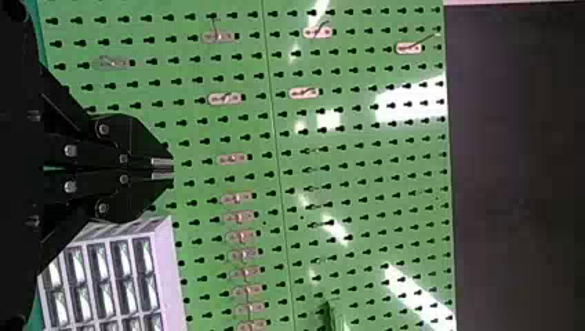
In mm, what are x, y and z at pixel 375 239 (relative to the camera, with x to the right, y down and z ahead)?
(239, 201, 826)

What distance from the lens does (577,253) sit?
1.031 m

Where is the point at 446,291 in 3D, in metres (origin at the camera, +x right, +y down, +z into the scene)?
(0.464, 0.370, 0.878)

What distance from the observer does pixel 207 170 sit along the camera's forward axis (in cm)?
73.6

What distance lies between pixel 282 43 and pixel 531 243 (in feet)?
3.430

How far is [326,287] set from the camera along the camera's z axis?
0.813 metres

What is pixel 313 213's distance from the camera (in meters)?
0.790

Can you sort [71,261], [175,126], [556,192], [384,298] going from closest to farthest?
[71,261]
[175,126]
[384,298]
[556,192]

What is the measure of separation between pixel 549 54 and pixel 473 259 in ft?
2.292

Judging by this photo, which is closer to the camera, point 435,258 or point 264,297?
point 264,297

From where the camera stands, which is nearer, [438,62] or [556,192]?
[438,62]

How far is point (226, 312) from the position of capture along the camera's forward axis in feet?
2.596

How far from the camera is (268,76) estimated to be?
742 millimetres

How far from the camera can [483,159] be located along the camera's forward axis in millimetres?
936

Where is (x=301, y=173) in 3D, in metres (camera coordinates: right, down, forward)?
(0.029, 0.015, 0.775)

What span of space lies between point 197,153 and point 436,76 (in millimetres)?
673

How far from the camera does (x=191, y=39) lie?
0.715 meters

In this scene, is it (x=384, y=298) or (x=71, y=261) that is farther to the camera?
(x=384, y=298)

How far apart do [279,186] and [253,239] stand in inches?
5.96

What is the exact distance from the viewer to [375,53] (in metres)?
0.782

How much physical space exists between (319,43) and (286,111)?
0.631 feet

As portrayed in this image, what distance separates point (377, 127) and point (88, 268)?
2.415ft

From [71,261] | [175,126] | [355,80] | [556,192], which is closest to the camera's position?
[71,261]
